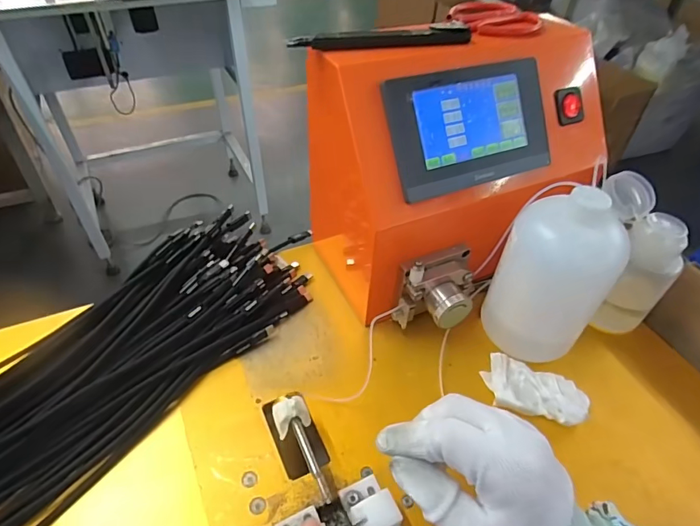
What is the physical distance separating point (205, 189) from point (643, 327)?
1531 millimetres

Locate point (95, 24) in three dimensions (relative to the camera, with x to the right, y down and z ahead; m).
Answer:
(-0.576, -0.541, 1.055)

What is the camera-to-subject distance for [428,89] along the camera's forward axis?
1.046 ft

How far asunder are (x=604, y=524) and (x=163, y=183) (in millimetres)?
1649

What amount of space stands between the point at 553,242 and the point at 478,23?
0.187m

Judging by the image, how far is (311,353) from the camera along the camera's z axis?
37.4 centimetres

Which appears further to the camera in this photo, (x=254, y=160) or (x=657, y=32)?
(x=657, y=32)

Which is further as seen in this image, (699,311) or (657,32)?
(657,32)

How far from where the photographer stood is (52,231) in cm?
152.7

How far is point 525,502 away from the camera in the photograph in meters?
0.210

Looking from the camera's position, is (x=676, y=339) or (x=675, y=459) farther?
(x=676, y=339)

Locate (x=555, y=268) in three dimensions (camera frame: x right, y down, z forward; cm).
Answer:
(14.5, 0.4, 31.6)

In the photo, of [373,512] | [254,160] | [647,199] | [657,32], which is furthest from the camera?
[657,32]

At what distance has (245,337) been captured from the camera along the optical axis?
37.3cm

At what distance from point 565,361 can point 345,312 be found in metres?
0.198

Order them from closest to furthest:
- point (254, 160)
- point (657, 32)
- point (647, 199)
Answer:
point (647, 199) < point (254, 160) < point (657, 32)

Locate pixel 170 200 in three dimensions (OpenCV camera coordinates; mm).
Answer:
(-642, -223, 1652)

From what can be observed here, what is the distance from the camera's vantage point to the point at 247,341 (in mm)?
372

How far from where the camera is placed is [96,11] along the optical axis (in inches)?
41.02

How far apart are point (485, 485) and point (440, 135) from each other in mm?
229

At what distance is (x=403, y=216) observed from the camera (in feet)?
1.064

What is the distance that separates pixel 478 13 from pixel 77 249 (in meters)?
1.598

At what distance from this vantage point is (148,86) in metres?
2.204
